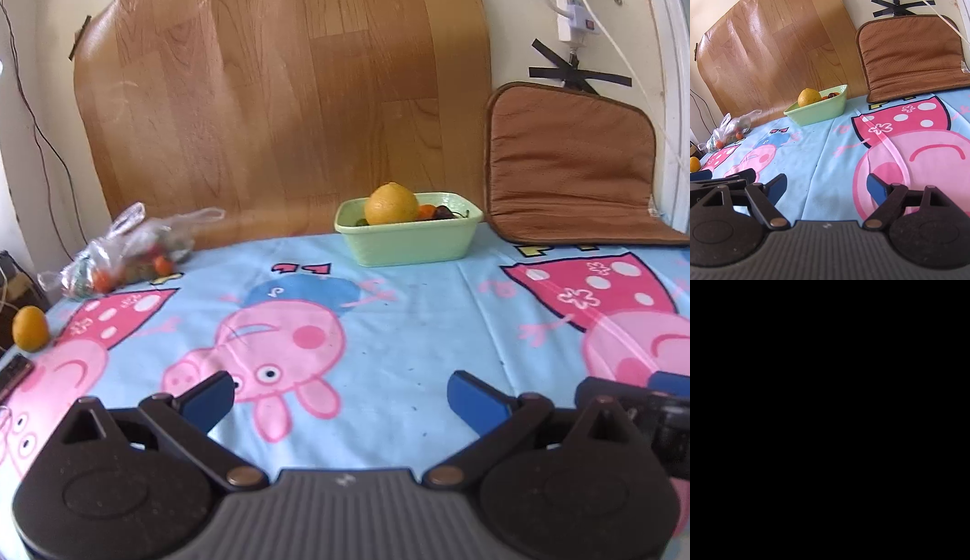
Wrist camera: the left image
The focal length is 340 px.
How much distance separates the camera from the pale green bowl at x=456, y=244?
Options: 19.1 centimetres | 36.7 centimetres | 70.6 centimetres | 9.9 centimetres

36.7 centimetres

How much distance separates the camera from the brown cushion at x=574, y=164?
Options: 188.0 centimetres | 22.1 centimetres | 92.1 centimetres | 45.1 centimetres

45.1 centimetres

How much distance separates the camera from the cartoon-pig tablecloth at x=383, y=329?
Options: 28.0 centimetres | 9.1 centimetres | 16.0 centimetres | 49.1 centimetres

28.0 centimetres

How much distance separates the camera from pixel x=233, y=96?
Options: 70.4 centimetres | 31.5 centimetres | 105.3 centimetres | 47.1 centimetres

47.1 centimetres

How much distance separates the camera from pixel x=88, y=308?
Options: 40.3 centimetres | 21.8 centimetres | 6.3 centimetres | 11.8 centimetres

40.3 centimetres

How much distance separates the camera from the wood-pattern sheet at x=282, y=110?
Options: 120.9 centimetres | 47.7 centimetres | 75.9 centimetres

47.7 centimetres

